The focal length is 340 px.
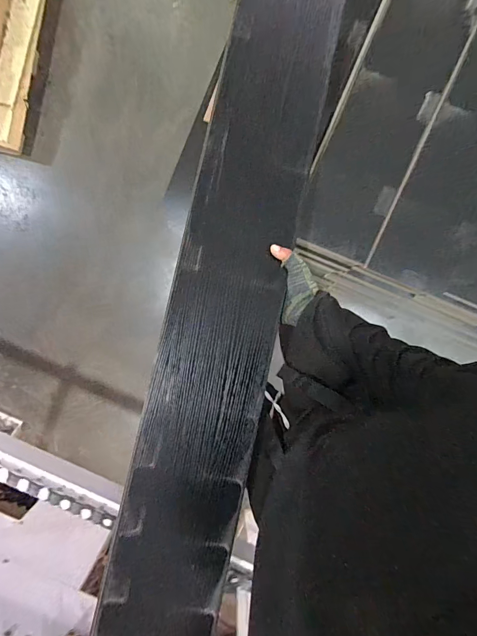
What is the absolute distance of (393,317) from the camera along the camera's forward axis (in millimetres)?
1266

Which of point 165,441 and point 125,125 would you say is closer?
point 165,441

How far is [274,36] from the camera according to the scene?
638 millimetres

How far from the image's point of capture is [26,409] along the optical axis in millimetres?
1537

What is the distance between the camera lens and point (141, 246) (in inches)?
58.79

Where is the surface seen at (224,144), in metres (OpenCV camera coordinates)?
(-0.026, -0.306, 0.602)

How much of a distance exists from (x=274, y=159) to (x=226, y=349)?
358mm

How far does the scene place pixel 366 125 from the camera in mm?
747

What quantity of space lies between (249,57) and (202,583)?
0.925 metres

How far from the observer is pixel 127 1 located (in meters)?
1.414

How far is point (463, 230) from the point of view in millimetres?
857

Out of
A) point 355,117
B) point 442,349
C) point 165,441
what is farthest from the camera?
point 442,349

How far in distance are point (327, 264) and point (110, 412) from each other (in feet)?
3.931

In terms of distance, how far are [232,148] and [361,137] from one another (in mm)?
328

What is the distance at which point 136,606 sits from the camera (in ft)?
1.764

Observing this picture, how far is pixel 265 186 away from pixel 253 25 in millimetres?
291

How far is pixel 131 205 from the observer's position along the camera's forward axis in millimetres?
1461

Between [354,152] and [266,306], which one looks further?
[354,152]

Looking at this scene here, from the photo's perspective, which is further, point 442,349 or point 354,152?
point 442,349

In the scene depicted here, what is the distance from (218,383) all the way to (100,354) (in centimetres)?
113.4

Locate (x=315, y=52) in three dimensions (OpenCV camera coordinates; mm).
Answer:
(141, -494, 650)

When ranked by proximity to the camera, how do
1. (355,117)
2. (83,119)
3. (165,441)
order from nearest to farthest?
(165,441) → (355,117) → (83,119)

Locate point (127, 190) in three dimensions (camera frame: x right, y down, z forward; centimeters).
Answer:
(-48.9, -55.2, 145.2)
